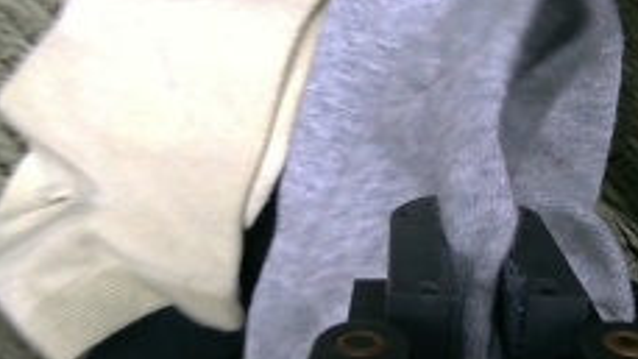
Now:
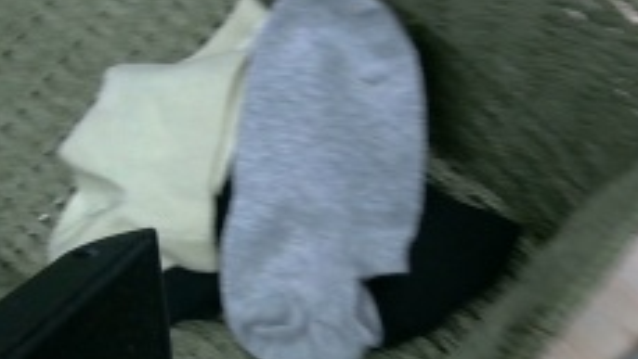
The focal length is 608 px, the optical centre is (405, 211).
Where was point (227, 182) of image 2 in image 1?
[267, 213]
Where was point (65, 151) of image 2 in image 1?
[5, 103]
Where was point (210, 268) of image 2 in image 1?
[230, 329]
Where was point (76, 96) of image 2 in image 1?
out of view
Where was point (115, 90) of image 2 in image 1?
[90, 7]
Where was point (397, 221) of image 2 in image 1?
hidden
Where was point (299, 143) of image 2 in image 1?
[399, 170]
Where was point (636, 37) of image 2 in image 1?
out of view
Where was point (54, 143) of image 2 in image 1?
out of view
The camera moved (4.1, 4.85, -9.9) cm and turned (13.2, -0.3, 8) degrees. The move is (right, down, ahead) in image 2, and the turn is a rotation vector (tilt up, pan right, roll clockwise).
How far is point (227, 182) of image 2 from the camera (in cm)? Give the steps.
Match in image 1: (267, 213)
Lens distortion: small
With the camera's turn undone = (267, 213) rotated by (-13.2, 0.3, -8) degrees = (278, 375)
Shift in y = 375 - 182 = 193 px
Pixels from centre = 375 - 211 = 164 px
Depth = (focal length * move down - pixels from centre * move ahead) / shift = (608 * 4.85 - 164 * (-9.9)) / 193 = (2948.8 - (-1623.6)) / 193 = 4572.4 / 193 = 23.7 cm
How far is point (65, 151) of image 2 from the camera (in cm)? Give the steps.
Match in image 1: (5, 103)
Lens distortion: small
With the camera's turn undone = (5, 103) rotated by (-13.2, 0.3, -8) degrees = (10, 300)
Shift in y = 300 - 151 = 149 px
Pixels from centre = 300 - 211 = 89 px
Depth = (focal length * move down - pixels from centre * move ahead) / shift = (608 * 4.85 - 89 * (-9.9)) / 149 = (2948.8 - (-881.1)) / 149 = 3829.9 / 149 = 25.7 cm
